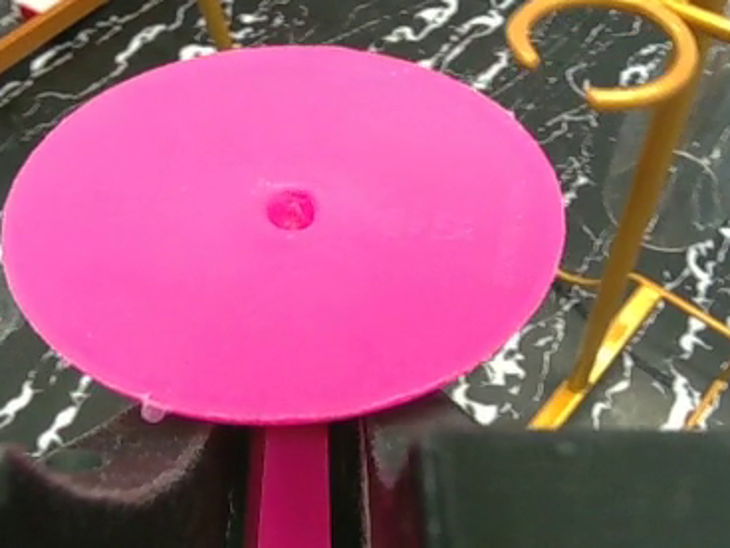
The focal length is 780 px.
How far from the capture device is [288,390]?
0.087m

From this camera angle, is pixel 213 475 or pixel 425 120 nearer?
pixel 213 475

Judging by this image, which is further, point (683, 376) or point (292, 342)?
point (683, 376)

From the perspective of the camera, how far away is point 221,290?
0.097 metres

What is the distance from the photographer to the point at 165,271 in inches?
3.85

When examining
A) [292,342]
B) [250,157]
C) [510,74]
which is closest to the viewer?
[292,342]

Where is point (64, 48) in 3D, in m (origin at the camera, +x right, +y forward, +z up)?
(-0.254, 0.642, 0.190)

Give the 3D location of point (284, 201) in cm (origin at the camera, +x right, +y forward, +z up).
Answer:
(-1.1, 10.9, 1.0)

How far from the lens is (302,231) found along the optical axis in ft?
0.341

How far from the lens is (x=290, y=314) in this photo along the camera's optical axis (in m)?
0.095

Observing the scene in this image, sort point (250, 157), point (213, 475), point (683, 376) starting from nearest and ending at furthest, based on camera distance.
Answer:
point (213, 475)
point (250, 157)
point (683, 376)

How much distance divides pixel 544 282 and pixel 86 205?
60 mm

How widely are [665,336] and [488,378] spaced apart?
0.357ft

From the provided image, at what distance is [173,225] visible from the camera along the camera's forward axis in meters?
0.103

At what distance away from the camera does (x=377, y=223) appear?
0.343 feet

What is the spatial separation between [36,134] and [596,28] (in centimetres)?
44.6

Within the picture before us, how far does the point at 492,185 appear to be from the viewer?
10.8cm

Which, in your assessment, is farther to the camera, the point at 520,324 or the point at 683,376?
the point at 683,376

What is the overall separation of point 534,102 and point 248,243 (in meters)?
0.504

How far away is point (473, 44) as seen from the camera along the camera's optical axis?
0.606 metres

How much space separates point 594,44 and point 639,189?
0.382 meters

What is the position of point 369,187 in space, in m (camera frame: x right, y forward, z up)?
(0.001, 0.109, 0.012)
